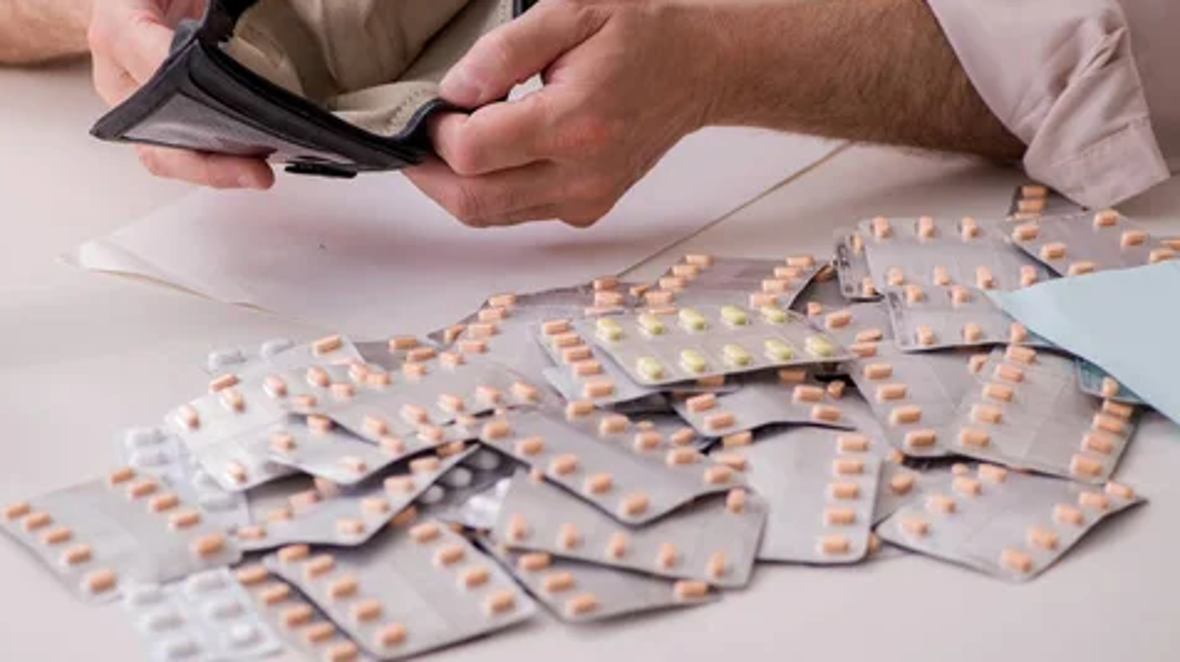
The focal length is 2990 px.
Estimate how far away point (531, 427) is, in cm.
97.2
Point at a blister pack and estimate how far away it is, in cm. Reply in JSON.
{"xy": [638, 546], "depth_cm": 92.7}
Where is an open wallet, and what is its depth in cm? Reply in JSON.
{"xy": [350, 30], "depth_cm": 116.1}
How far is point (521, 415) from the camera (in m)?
0.982
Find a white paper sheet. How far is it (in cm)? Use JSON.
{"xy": [422, 249], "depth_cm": 113.6}
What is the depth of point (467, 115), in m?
1.091
